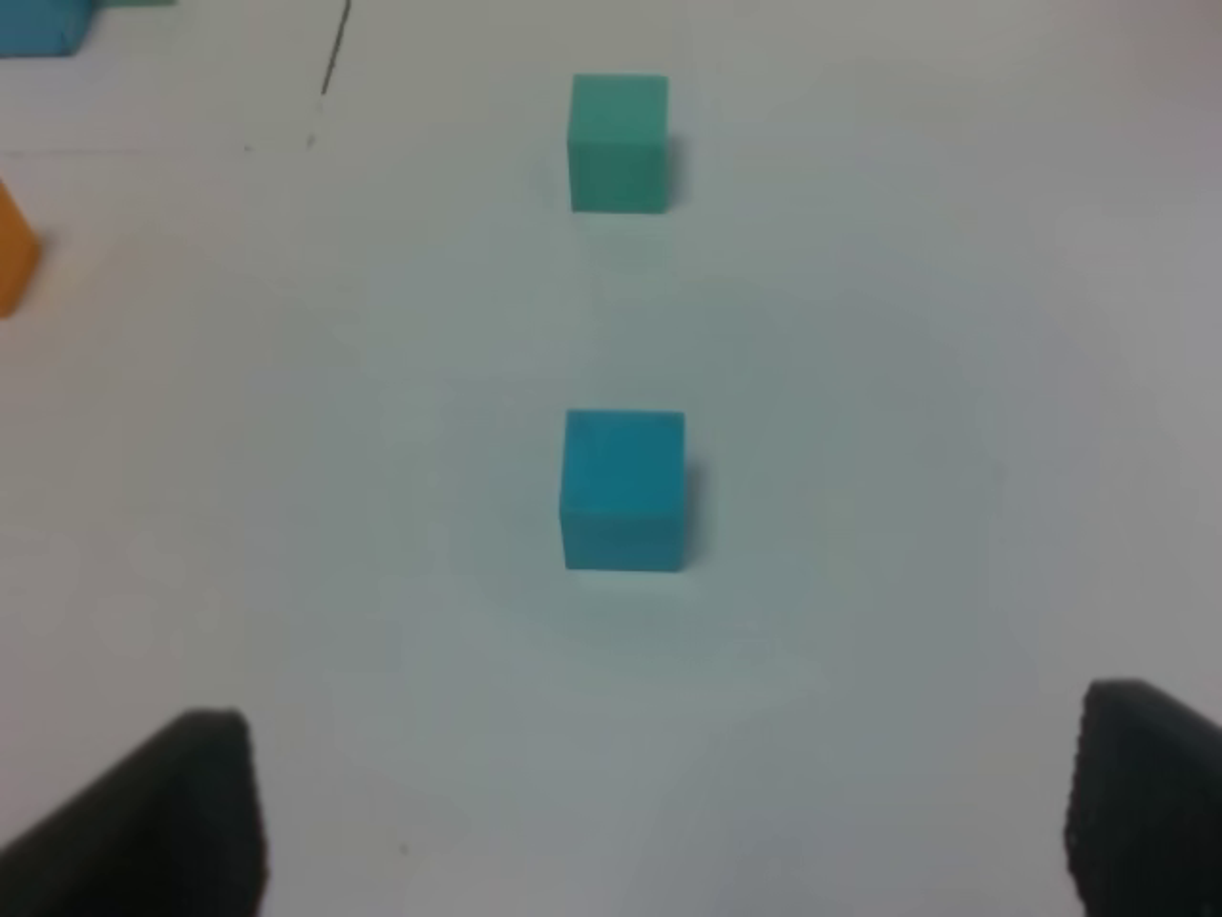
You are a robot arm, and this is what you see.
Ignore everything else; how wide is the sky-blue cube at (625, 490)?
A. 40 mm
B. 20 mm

A

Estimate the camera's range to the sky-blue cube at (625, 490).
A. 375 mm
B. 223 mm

A

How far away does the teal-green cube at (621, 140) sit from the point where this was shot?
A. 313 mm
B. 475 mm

B

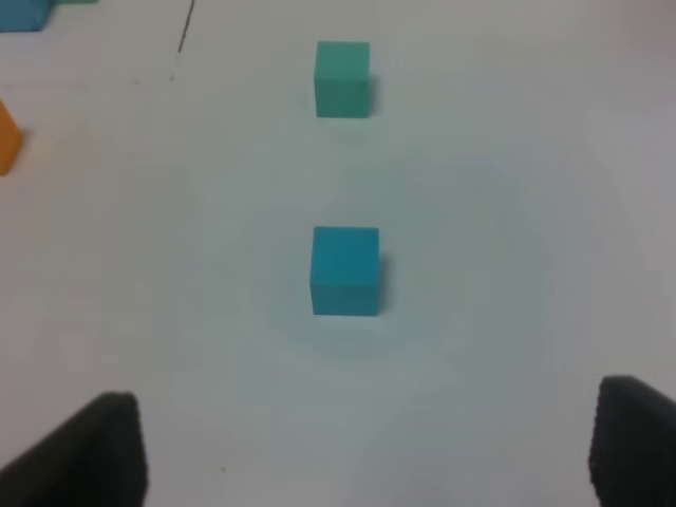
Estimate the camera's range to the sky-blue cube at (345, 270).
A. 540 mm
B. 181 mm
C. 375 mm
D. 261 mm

C

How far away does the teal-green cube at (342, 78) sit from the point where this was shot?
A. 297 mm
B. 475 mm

B

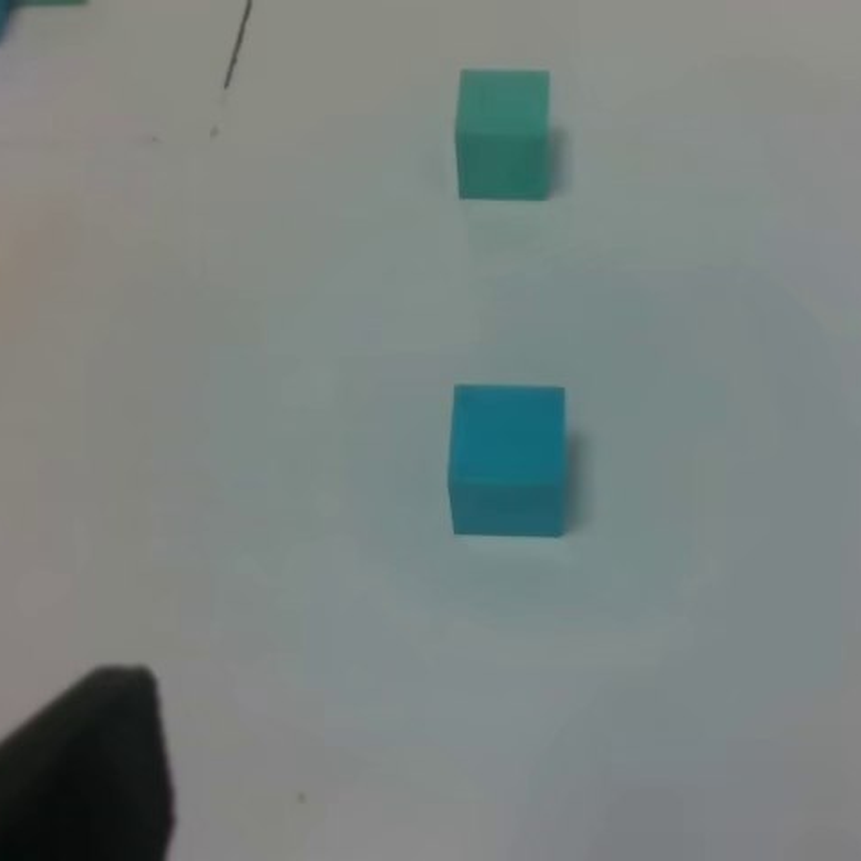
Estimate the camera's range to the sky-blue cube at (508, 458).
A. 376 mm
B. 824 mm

A

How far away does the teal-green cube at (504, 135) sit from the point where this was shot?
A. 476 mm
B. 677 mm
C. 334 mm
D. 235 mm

A

